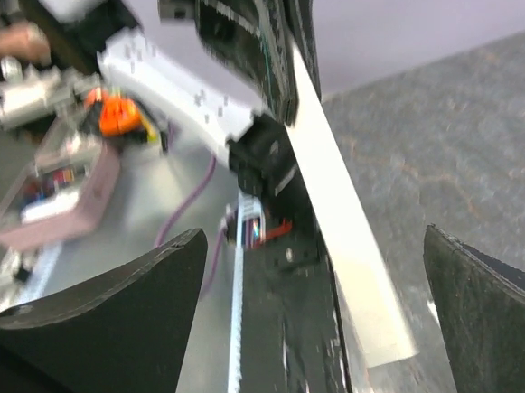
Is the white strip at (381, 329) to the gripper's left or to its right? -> Right
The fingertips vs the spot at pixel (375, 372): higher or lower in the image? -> Higher
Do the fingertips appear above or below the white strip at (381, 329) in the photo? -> Above
